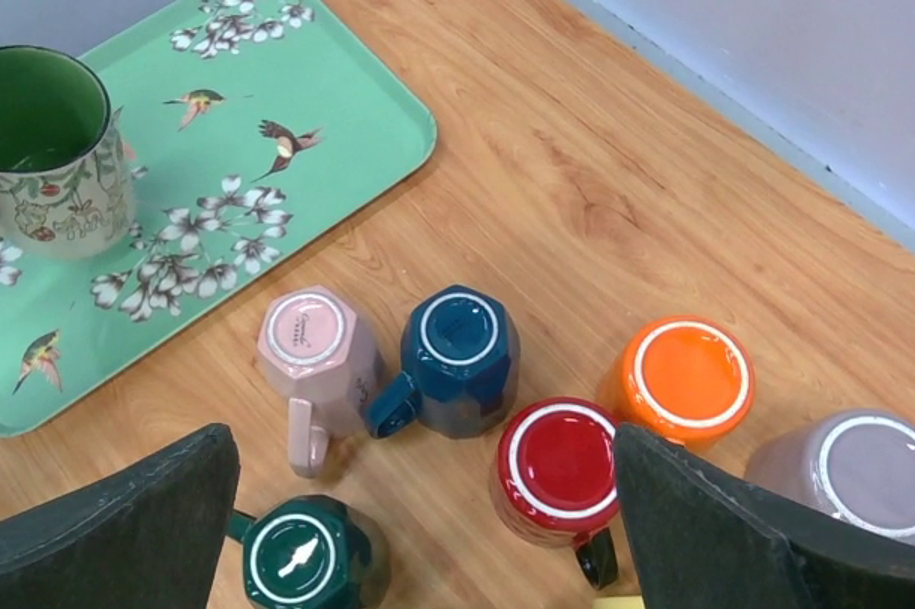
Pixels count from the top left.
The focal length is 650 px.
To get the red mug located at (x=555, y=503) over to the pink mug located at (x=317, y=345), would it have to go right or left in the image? left
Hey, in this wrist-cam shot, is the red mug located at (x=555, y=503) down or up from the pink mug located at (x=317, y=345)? down
